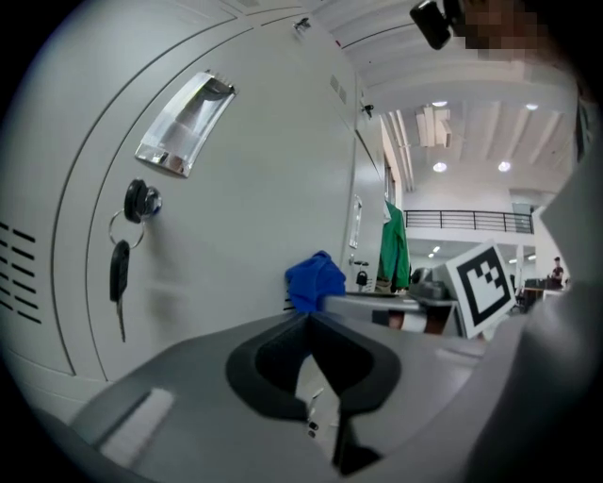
<question>Which is more close to camera, point (319, 194) or point (399, 196)?</question>
<answer>Pretty sure it's point (319, 194).</answer>
<question>Which is closer: point (318, 171), point (417, 206)?</question>
<answer>Point (318, 171) is closer.</answer>
<question>Guess how far point (196, 180) is from the lens.</question>
<answer>I'd estimate 3.3 inches.</answer>
<question>So how far away from us is point (335, 145) in this picture?</question>
<answer>The depth is 8.6 inches.</answer>
<question>Point (296, 324) is how far from the camera?</question>
<answer>I'd estimate 3.5 inches.</answer>
